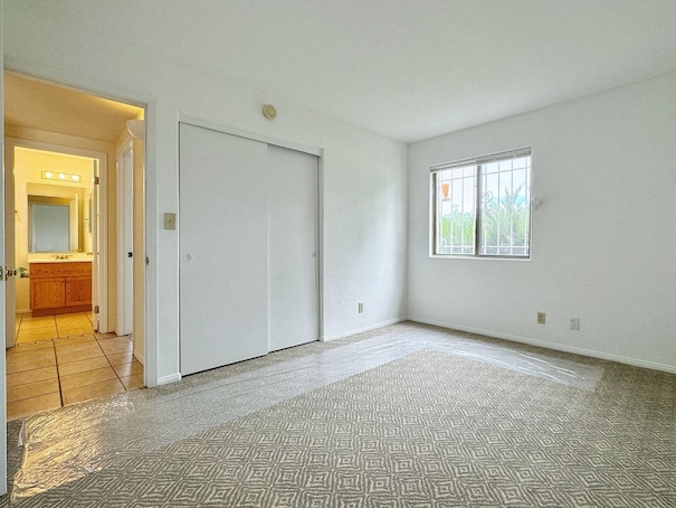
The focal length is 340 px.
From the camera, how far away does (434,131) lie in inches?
164

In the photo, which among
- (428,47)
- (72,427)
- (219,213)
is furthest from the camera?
(219,213)

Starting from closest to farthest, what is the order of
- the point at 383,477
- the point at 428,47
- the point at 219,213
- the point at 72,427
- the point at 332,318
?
1. the point at 383,477
2. the point at 72,427
3. the point at 428,47
4. the point at 219,213
5. the point at 332,318

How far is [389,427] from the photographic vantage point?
1.96 m

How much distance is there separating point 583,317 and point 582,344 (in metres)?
0.26

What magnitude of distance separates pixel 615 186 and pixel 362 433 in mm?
3079

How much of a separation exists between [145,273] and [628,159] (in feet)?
13.6

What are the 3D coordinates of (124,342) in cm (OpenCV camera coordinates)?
(-235, 98, 375)

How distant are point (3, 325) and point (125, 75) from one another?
180cm

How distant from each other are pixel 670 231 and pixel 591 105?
1.30 meters

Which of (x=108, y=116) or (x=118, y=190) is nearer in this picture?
(x=108, y=116)

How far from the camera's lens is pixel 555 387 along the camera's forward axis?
2.50 m

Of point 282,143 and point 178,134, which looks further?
point 282,143

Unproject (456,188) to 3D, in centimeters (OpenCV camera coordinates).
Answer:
(152, -84, 429)

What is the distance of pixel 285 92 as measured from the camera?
3.12 metres

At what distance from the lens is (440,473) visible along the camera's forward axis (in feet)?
5.14

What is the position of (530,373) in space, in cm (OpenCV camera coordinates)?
(159, 98, 279)

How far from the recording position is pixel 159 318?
255 centimetres

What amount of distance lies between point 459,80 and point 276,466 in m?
3.08

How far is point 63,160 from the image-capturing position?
17.7 ft

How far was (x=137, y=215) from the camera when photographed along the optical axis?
122 inches

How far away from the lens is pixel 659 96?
2765 mm

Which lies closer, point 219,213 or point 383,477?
point 383,477
